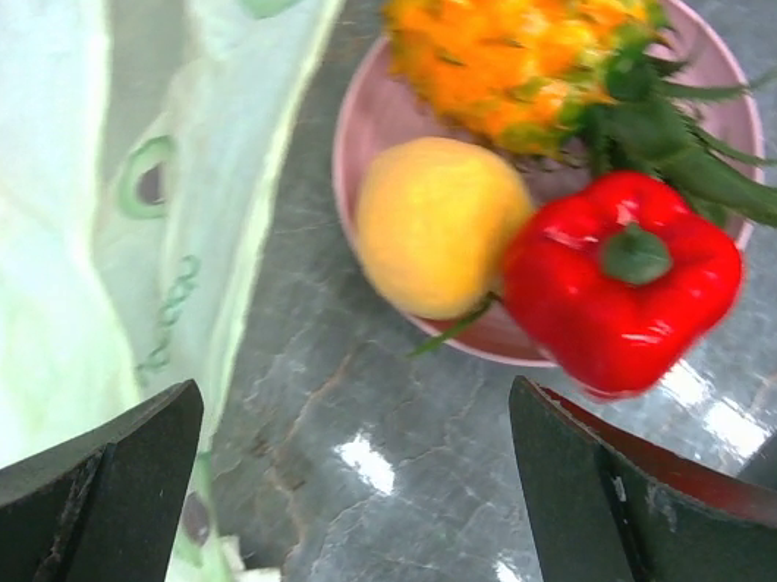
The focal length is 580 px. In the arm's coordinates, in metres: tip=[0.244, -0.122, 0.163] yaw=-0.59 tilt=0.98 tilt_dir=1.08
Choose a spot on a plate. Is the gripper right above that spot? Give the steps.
Plate: pixel (383, 115)
Going straight down, the gripper lands at: (398, 385)
Error right in the image ~ -0.006 m
Error up in the image ~ 0.143 m
Image right, in the arm's axes = (cos(yaw), sin(yaw)) = (cos(-0.59), sin(-0.59)) = (0.831, -0.556)
Image up, in the arm's axes = (-sin(yaw), cos(yaw)) = (0.556, 0.831)
Move = error right * image right + error up * image up = -0.006 * (0.831, -0.556) + 0.143 * (0.556, 0.831) = (0.075, 0.122) m
New position = tip + move = (0.244, -0.122) + (0.075, 0.122) = (0.319, 0.000) m
Length of the move = sqrt(0.075**2 + 0.122**2) = 0.143 m
Lined up (within 0.02 m)? 0.143 >= 0.02, so no
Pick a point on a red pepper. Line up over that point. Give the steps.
Red pepper: pixel (620, 276)
Going straight down, the gripper lands at: (398, 385)
Error right in the image ~ 0.081 m
Error up in the image ~ 0.036 m
Image right, in the arm's axes = (cos(yaw), sin(yaw)) = (cos(-0.59), sin(-0.59)) = (0.831, -0.556)
Image up, in the arm's axes = (-sin(yaw), cos(yaw)) = (0.556, 0.831)
Move = error right * image right + error up * image up = 0.081 * (0.831, -0.556) + 0.036 * (0.556, 0.831) = (0.087, -0.015) m
New position = tip + move = (0.244, -0.122) + (0.087, -0.015) = (0.331, -0.137) m
Length of the move = sqrt(0.087**2 + (-0.015)**2) = 0.088 m
Already lined up (within 0.02 m)? 0.088 >= 0.02, so no
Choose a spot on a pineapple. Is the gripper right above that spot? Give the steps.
Pineapple: pixel (525, 56)
Going straight down, the gripper lands at: (398, 385)
Error right in the image ~ 0.055 m
Error up in the image ~ 0.122 m
Image right, in the arm's axes = (cos(yaw), sin(yaw)) = (cos(-0.59), sin(-0.59)) = (0.831, -0.556)
Image up, in the arm's axes = (-sin(yaw), cos(yaw)) = (0.556, 0.831)
Move = error right * image right + error up * image up = 0.055 * (0.831, -0.556) + 0.122 * (0.556, 0.831) = (0.114, 0.071) m
New position = tip + move = (0.244, -0.122) + (0.114, 0.071) = (0.358, -0.051) m
Length of the move = sqrt(0.114**2 + 0.071**2) = 0.134 m
Lined up (within 0.02 m)? 0.134 >= 0.02, so no
